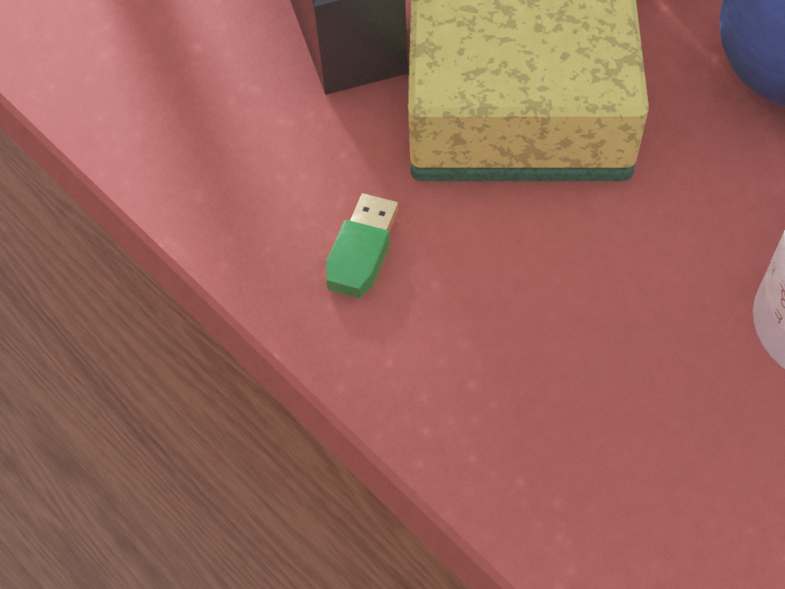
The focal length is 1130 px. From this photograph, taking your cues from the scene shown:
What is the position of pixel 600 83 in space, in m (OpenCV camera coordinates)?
(0.062, -0.063, 0.334)

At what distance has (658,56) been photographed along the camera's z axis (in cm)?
38.5

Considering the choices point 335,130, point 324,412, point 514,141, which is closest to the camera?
point 324,412

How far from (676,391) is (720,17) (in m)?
0.124

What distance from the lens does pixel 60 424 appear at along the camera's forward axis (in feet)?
3.348

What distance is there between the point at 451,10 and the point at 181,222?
108mm

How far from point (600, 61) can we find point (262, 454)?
715 mm

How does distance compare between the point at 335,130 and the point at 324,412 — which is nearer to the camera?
the point at 324,412

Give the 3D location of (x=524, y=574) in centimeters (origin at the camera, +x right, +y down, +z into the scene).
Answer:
(3.4, 7.3, 29.3)

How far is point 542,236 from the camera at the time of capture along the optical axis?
0.348 m

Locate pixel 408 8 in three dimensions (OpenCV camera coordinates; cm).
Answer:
(0.6, -10.2, 40.1)

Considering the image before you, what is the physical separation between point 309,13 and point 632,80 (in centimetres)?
10.5

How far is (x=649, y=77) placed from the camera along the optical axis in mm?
380

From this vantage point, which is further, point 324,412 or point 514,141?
point 514,141

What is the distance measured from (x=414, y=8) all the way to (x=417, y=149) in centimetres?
4.6

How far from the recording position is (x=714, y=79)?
37.9 cm

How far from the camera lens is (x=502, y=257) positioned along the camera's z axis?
0.344 meters

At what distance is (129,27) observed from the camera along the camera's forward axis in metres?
0.401

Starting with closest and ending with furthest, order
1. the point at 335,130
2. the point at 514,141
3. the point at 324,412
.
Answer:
1. the point at 324,412
2. the point at 514,141
3. the point at 335,130

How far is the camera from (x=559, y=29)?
1.136 ft

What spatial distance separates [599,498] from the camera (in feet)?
0.993
